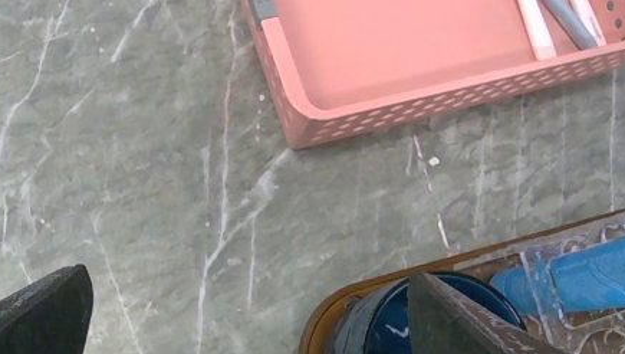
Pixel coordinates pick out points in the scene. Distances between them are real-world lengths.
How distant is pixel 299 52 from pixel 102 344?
23.5 cm

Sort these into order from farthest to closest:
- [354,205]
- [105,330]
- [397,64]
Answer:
[397,64], [354,205], [105,330]

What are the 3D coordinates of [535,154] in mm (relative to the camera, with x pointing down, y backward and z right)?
(-15, -463, 161)

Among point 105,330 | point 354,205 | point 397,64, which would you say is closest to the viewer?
point 105,330

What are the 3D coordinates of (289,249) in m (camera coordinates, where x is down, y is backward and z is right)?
(0.048, -0.402, -0.015)

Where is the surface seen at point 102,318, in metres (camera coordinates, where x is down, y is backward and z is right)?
(0.086, -0.365, -0.127)

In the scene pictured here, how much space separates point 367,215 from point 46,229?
20.6 centimetres

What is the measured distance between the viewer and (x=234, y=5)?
0.441 metres

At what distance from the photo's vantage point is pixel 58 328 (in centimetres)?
12.2

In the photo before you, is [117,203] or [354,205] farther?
[354,205]

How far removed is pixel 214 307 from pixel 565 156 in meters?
0.279

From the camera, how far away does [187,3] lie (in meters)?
0.434

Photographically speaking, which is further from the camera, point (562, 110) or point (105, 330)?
point (562, 110)

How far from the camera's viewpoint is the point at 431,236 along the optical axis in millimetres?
428

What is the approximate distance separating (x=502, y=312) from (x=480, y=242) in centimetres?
13.2

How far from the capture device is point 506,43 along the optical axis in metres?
0.479

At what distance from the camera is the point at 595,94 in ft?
1.608

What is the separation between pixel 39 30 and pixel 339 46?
0.205 m

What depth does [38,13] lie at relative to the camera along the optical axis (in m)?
0.407

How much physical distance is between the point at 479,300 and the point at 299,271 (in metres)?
0.129

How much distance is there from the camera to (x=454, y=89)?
373mm

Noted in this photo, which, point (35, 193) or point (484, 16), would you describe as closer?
point (35, 193)

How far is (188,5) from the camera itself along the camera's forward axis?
0.433 m
